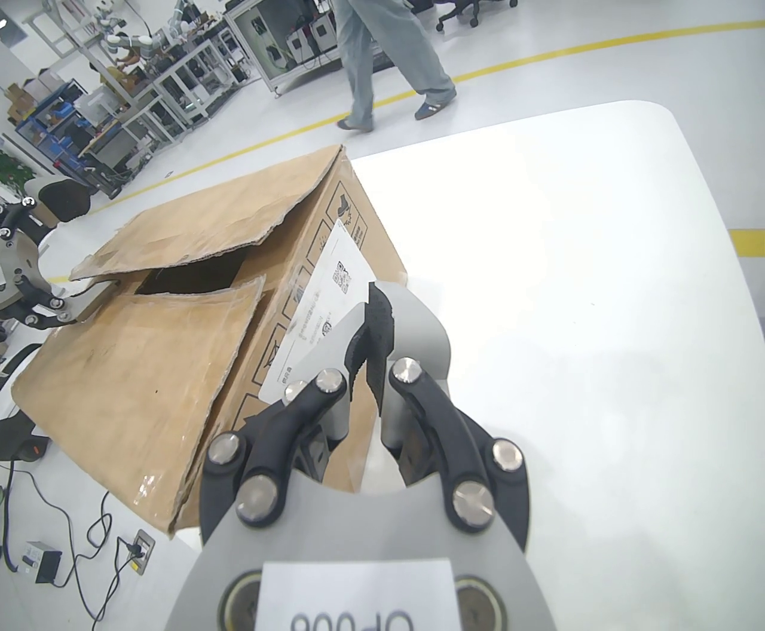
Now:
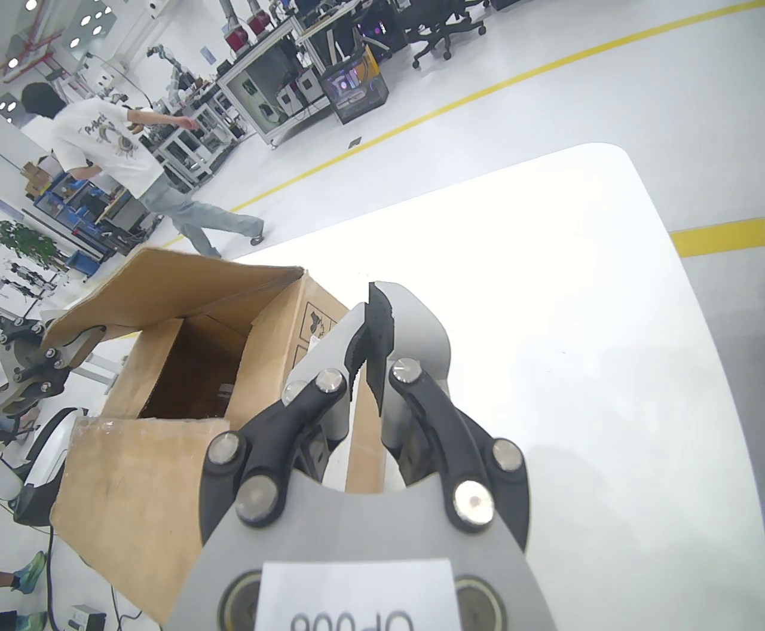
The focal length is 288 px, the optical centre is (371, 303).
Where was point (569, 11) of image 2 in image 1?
out of view
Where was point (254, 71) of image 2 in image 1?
[265, 9]
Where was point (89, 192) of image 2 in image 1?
[75, 122]
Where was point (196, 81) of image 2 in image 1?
[201, 16]
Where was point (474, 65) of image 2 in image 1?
[501, 36]
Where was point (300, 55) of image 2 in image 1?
[317, 0]
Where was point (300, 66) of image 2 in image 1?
[316, 11]
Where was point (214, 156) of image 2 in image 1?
[212, 98]
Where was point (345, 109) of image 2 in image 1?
[358, 63]
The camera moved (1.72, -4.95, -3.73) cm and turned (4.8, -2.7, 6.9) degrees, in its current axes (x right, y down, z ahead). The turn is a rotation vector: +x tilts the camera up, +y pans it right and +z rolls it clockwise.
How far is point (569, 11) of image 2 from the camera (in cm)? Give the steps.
Same point in image 1: out of view, so can't triangulate
Depth by eye ~ 180.3 cm
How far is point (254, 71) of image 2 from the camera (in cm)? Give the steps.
Same point in image 1: (265, 9)
Lens distortion: too large to triangulate
Depth by eye ~ 294.5 cm
